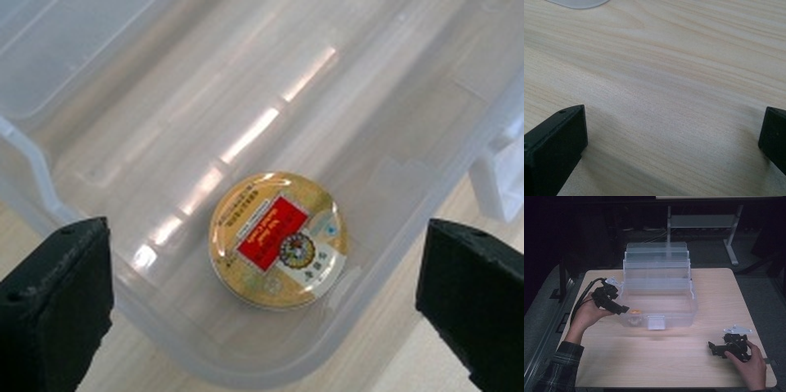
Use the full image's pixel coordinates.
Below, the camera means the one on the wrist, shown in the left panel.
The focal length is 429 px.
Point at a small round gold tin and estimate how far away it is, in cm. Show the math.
Position in the image: (278, 239)
Endpoints: (209, 240), (345, 240)
Size in pixels = 345 - 209 = 136 px
Actual size: about 6.8 cm
Distance from the camera = focal length * actual size / size in pixels = 429 * 6.8 / 136 = 21.4 cm
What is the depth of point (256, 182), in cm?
22.4
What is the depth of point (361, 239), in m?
0.24
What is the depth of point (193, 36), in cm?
28.4
